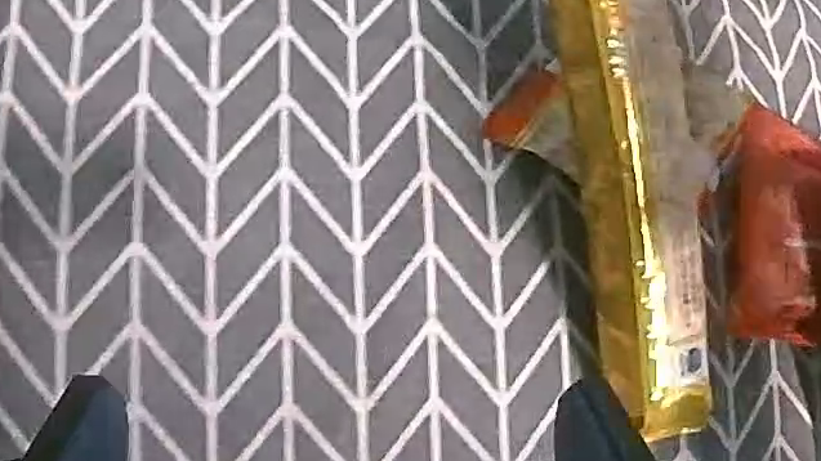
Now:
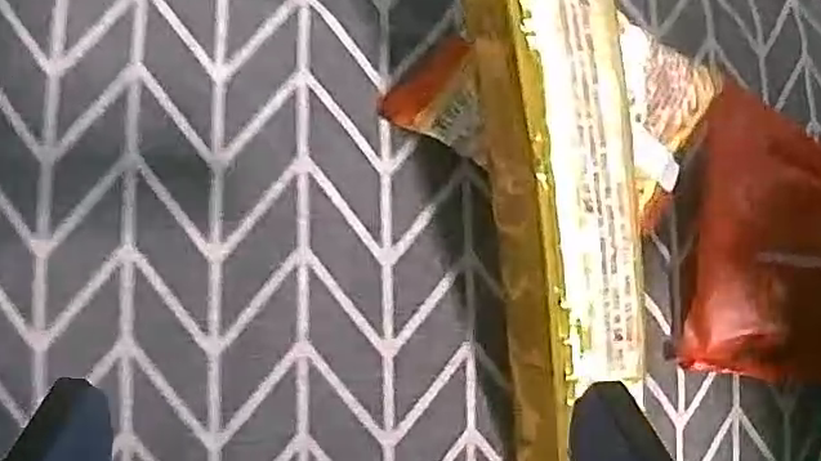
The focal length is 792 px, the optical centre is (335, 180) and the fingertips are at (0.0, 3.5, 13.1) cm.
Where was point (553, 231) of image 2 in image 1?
[638, 225]
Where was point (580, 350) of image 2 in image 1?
[662, 323]
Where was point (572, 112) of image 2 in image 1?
[649, 129]
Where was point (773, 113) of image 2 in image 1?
[792, 127]
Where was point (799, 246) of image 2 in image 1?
[819, 233]
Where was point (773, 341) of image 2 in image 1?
[802, 312]
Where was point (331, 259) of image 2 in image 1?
[452, 253]
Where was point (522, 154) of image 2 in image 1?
[611, 164]
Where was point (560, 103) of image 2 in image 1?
[640, 122]
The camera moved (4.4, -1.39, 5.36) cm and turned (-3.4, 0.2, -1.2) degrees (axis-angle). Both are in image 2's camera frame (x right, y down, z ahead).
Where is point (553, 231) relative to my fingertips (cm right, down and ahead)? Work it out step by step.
Same point in image 1: (638, 225)
Lens distortion: too large to triangulate
Depth by eye ~ 20.5 cm
Right of the camera ~ 5.8 cm
Down from the camera ~ 1.4 cm
Offset = (right, down, depth) - fingertips = (5.8, 1.4, 20.5) - (0.0, 3.5, 13.1) = (5.8, -2.1, 7.4) cm
Between the fingers? no
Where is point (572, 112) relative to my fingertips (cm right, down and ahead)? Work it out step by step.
Same point in image 1: (649, 129)
Lens distortion: too large to triangulate
Depth by eye ~ 19.9 cm
Right of the camera ~ 6.2 cm
Down from the camera ~ -1.8 cm
Offset = (right, down, depth) - fingertips = (6.2, -1.8, 19.9) - (0.0, 3.5, 13.1) = (6.2, -5.3, 6.8) cm
Between the fingers? no
